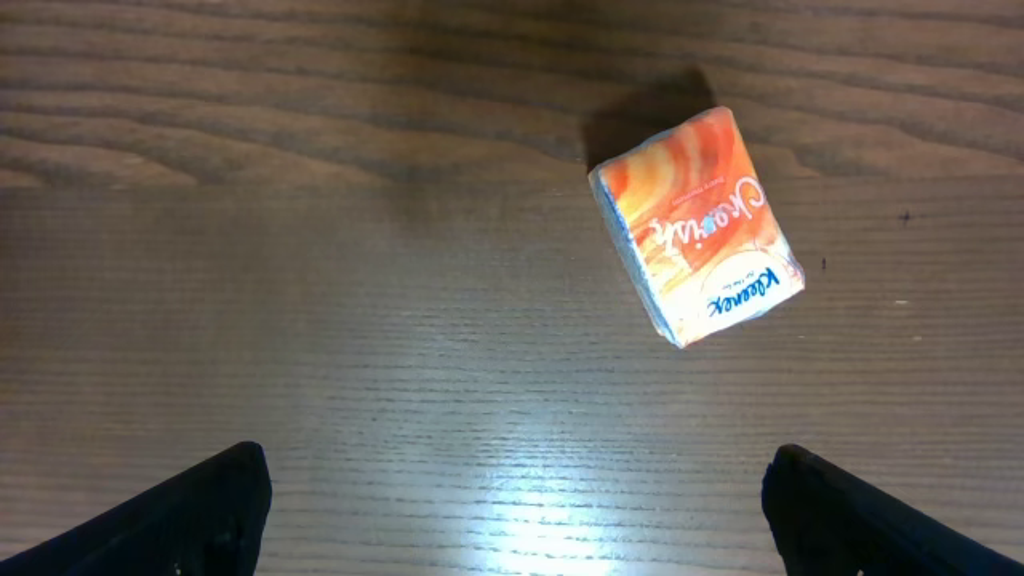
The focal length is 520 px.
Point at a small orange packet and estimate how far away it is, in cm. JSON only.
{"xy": [706, 253], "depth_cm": 18.1}
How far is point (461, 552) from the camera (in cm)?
22.9
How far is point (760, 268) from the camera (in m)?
0.183
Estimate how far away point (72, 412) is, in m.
0.216
